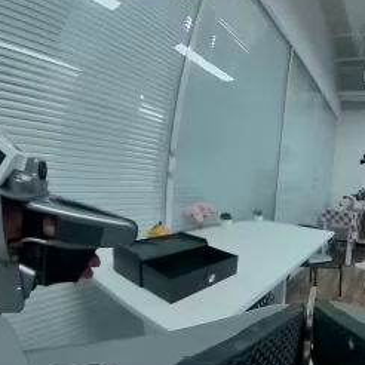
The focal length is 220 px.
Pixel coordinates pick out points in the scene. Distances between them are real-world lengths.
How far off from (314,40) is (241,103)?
1.734 m

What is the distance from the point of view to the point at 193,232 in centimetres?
117.8

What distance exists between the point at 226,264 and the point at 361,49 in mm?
3845

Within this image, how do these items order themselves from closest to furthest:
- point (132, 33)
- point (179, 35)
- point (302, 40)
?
point (132, 33) < point (179, 35) < point (302, 40)

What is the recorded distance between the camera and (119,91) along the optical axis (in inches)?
35.97

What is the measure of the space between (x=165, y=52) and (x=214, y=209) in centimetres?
80.0

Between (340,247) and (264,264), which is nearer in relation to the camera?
(264,264)

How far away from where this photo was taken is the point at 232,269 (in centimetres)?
61.7

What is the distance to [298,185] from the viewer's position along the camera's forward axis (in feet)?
7.435

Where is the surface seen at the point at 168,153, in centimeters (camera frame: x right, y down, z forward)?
(-6.5, -12.9, 109.7)

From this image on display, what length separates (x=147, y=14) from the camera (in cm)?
92.3

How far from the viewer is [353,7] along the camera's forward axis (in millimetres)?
1856

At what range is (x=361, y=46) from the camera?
2.390 meters

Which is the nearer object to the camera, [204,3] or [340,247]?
[204,3]

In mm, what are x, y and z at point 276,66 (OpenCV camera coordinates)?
(692, -999, 1690)

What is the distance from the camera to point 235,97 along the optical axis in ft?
4.503

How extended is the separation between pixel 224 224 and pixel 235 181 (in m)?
0.306
